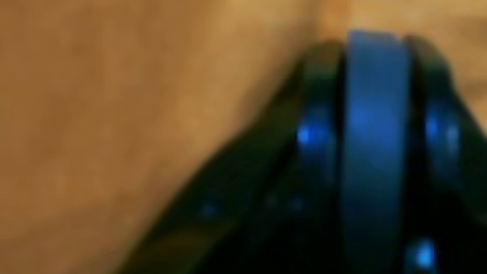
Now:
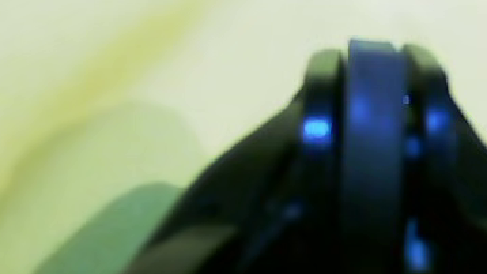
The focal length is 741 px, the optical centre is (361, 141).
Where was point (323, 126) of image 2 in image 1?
on the gripper
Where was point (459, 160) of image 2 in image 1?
on the gripper
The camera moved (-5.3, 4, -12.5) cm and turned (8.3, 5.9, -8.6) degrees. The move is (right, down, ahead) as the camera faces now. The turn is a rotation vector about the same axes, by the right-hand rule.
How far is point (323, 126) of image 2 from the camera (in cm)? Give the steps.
Same point in image 1: it moves with the camera, so can't triangulate
Depth: about 9.9 cm
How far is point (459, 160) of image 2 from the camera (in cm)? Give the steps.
Same point in image 1: it moves with the camera, so can't triangulate
Depth: about 9.6 cm
